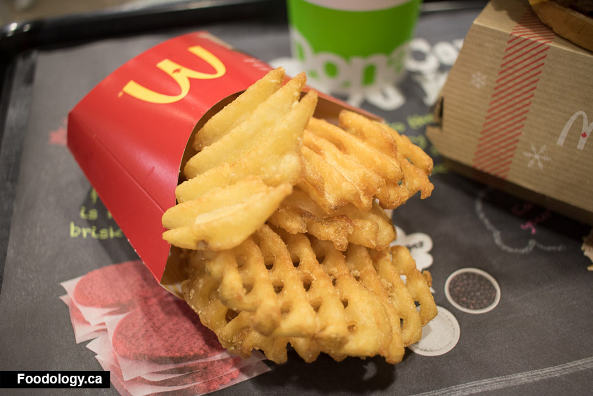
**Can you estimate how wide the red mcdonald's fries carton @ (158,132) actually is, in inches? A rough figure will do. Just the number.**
4

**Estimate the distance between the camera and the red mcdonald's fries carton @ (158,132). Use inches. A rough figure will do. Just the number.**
13

